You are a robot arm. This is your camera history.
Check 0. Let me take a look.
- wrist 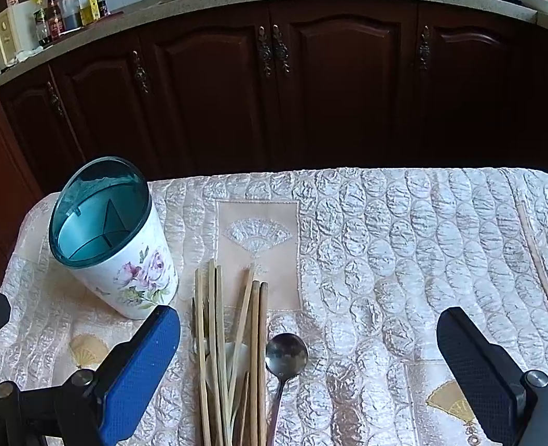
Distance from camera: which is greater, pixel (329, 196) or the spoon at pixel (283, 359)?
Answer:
Pixel (329, 196).
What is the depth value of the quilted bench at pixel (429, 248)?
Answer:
Around 33.4 cm.
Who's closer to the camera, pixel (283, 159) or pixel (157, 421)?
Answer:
Pixel (157, 421).
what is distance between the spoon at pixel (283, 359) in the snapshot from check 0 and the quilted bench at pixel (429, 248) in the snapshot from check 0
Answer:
Around 20.4 cm.
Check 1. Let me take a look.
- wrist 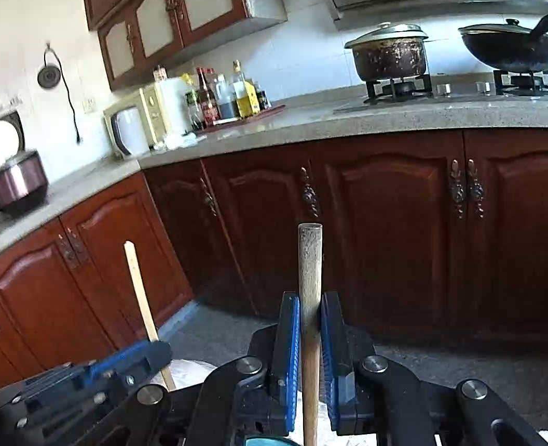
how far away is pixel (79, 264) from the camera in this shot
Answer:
Around 105.1 cm.
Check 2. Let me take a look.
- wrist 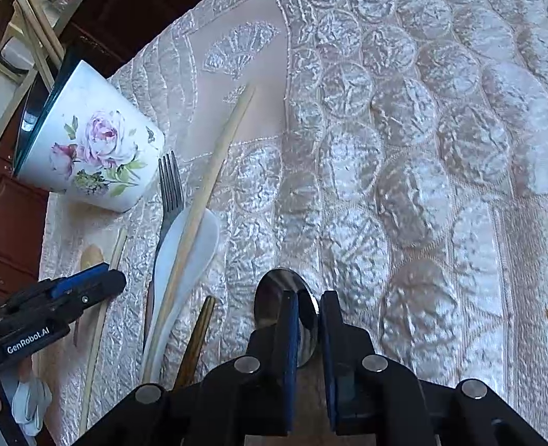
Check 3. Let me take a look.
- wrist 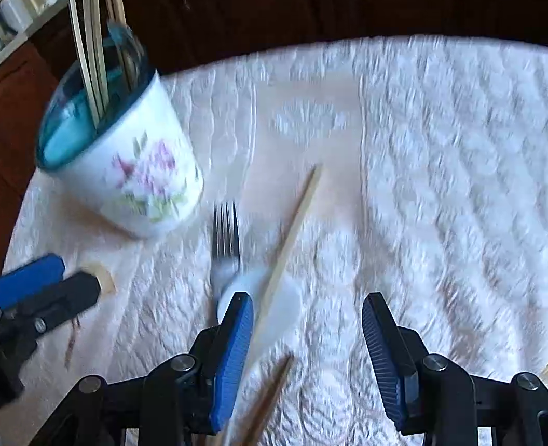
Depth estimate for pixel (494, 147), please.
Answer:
Around 20.2 cm.
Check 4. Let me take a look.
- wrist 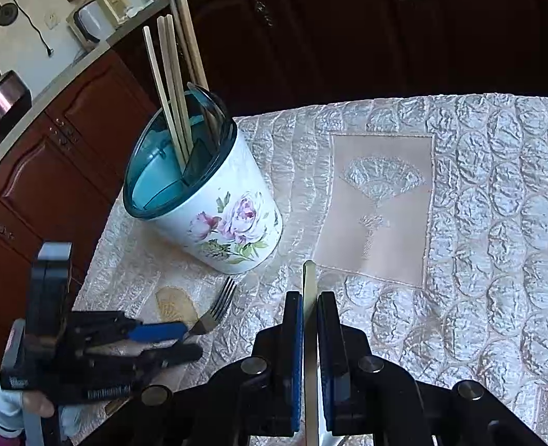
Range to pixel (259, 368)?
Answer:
Around 7.6 cm.
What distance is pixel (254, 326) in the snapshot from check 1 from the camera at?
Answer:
Around 134.4 cm.
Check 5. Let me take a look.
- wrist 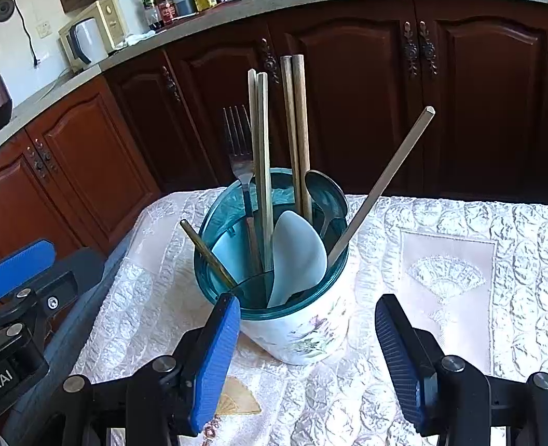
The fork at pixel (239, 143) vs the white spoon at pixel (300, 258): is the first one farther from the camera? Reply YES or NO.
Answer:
YES.
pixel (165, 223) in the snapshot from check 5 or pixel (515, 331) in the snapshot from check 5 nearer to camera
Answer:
Pixel (515, 331) in the snapshot from check 5.
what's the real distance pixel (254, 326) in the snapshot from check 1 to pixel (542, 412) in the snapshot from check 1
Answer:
Around 116.5 cm.
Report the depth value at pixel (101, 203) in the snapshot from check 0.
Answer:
Around 32.8 cm.
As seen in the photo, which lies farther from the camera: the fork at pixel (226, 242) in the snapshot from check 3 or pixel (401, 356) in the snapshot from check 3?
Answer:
The fork at pixel (226, 242) in the snapshot from check 3.
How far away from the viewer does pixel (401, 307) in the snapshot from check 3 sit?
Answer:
Around 17.3 cm.
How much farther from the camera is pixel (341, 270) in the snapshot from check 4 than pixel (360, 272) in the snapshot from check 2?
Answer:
13.7 cm.
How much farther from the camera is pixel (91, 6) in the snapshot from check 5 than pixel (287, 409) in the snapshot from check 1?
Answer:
98.4 cm.
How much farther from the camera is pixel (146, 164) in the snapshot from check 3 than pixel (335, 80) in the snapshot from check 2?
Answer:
4.6 cm.
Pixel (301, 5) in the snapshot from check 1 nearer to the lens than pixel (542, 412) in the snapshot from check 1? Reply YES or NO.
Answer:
NO.
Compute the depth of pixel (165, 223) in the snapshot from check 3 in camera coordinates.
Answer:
Around 26.1 cm.
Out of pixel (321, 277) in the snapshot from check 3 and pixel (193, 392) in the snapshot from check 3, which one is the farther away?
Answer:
Pixel (321, 277) in the snapshot from check 3.
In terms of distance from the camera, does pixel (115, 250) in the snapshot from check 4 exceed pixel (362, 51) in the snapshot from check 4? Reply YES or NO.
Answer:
NO.
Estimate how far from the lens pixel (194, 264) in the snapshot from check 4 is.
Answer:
Around 34.9 cm.
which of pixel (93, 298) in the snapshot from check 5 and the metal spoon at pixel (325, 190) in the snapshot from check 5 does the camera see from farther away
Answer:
Pixel (93, 298) in the snapshot from check 5.
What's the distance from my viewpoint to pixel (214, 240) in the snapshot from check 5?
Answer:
Around 27.1 cm.
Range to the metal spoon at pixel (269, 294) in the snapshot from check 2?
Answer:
Around 13.3 cm.
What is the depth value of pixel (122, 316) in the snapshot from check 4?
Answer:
Around 28.3 cm.
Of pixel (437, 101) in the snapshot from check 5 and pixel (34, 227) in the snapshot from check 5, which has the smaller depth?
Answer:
Pixel (437, 101) in the snapshot from check 5.
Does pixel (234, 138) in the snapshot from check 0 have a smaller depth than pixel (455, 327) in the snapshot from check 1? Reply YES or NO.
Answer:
NO.
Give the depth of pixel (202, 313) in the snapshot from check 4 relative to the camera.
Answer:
Around 30.0 cm.
